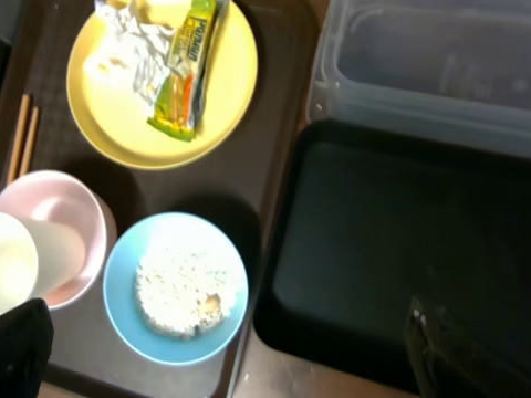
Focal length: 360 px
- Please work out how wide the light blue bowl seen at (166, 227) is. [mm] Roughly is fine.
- 121 mm
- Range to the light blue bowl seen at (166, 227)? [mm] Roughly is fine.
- 316 mm
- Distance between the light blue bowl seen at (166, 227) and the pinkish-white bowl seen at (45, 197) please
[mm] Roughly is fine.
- 118 mm
